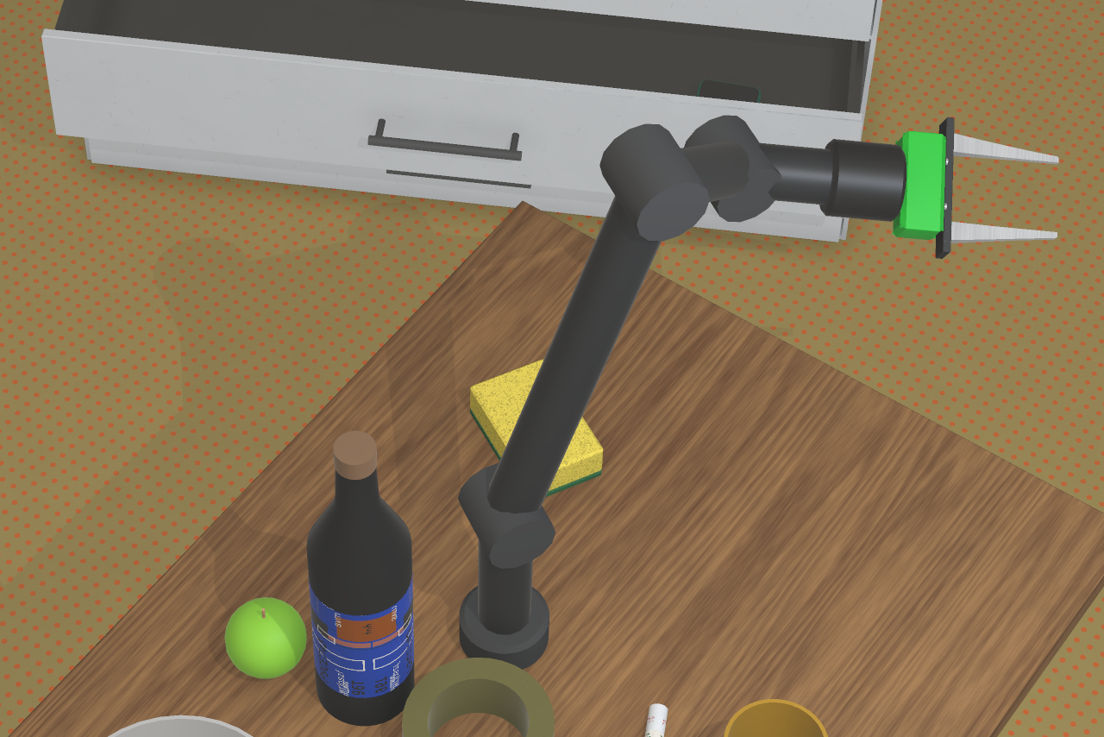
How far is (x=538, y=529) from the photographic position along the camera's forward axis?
2.17 meters

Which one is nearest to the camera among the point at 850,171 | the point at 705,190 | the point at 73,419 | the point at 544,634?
the point at 705,190

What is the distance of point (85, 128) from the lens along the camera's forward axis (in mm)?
3311

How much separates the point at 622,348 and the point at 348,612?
0.46m

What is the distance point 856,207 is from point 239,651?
0.58m

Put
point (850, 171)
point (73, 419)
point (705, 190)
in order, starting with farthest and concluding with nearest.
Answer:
point (73, 419) → point (850, 171) → point (705, 190)

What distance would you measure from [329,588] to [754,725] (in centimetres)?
33.3

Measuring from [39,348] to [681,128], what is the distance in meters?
0.77

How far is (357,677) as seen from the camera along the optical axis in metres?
2.22

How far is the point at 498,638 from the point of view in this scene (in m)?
2.28

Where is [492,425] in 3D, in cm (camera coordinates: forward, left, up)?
(241.6, 4.9, -4.7)

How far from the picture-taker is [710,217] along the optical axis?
346.6 centimetres

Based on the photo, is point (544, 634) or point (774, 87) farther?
point (774, 87)

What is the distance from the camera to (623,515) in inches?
94.50

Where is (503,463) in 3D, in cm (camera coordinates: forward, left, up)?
(215.2, 3.5, -6.9)

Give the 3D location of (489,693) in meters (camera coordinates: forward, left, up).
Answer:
(2.257, 0.048, -0.247)

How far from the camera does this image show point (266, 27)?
135.36 inches

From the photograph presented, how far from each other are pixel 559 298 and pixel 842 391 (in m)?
0.26

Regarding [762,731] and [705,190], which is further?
[762,731]

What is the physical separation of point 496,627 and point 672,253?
4.094ft

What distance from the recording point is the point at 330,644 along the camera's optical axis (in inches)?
86.38

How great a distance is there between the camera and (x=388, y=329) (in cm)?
338.3

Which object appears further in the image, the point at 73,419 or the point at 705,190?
the point at 73,419
